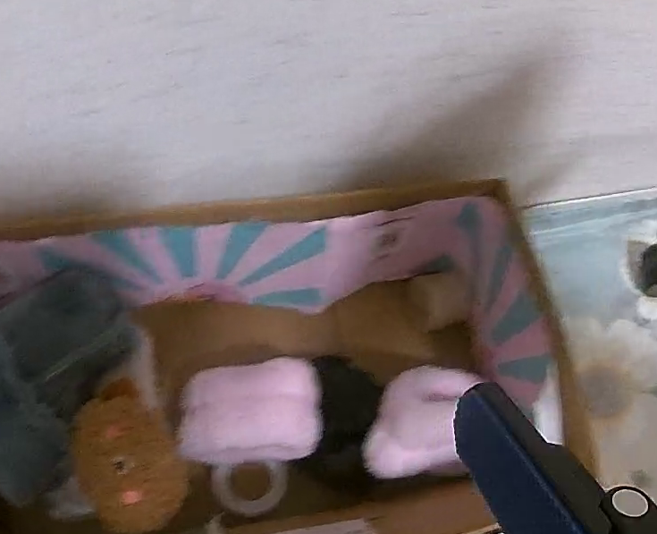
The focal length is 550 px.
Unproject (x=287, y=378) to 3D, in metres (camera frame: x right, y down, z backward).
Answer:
(-0.022, 0.062, -0.300)

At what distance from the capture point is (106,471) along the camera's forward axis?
9.41 inches

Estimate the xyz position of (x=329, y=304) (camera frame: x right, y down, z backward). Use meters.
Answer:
(0.001, 0.025, -0.365)

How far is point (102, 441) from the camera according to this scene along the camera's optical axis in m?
0.244

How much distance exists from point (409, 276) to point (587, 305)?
16.4 cm

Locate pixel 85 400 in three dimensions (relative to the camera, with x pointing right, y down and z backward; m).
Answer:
(-0.126, 0.071, -0.263)

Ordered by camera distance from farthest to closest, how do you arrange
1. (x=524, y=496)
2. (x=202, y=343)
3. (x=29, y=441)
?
(x=202, y=343)
(x=29, y=441)
(x=524, y=496)

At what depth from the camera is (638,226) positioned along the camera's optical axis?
432mm

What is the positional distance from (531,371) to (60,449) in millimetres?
251

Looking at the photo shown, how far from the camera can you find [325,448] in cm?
30.4

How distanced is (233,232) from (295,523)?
164mm

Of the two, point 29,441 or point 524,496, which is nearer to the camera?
point 524,496

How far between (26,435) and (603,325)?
1.345 ft

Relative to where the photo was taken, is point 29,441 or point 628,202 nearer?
point 29,441

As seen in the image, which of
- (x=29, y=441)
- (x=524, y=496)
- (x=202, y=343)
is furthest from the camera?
(x=202, y=343)

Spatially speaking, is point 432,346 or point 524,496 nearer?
point 524,496

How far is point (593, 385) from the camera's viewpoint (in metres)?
0.379

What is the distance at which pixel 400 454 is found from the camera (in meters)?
0.280

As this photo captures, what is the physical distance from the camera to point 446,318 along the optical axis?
350 mm

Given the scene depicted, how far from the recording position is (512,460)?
90 millimetres

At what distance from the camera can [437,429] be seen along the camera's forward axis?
28.0cm

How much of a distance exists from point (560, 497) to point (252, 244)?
9.68 inches

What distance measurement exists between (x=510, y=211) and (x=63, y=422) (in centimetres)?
26.9
